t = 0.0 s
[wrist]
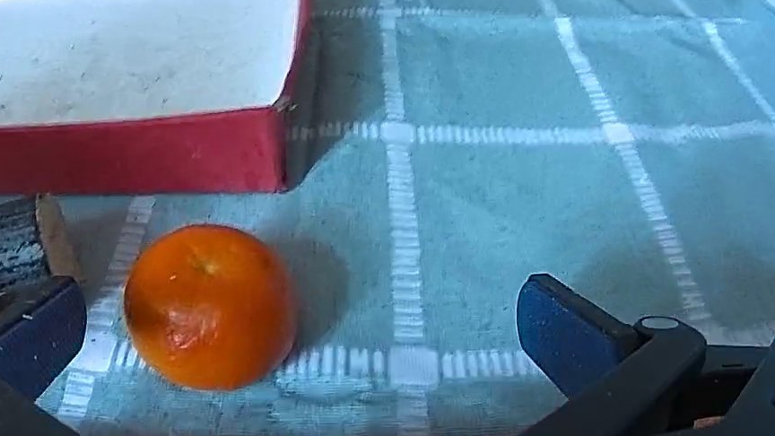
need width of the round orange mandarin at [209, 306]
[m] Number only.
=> 0.043
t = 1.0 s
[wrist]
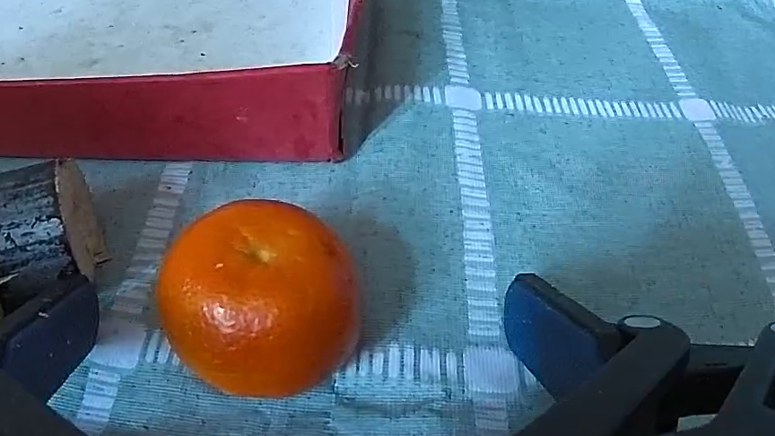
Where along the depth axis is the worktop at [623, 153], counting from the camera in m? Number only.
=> 0.200
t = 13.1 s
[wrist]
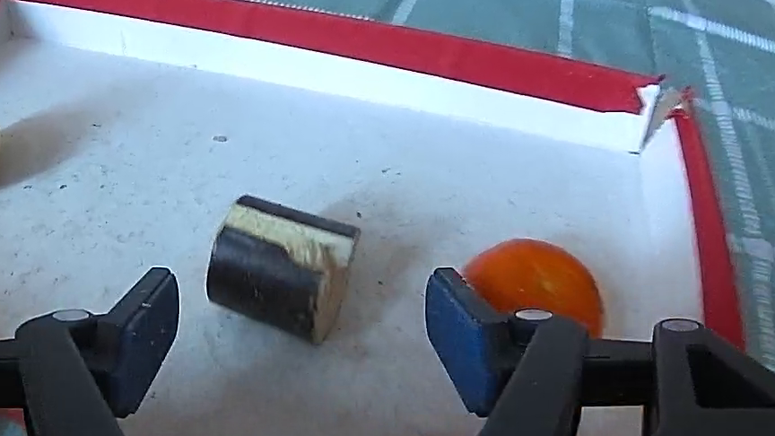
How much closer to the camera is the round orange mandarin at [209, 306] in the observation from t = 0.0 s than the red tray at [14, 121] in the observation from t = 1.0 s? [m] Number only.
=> 0.042
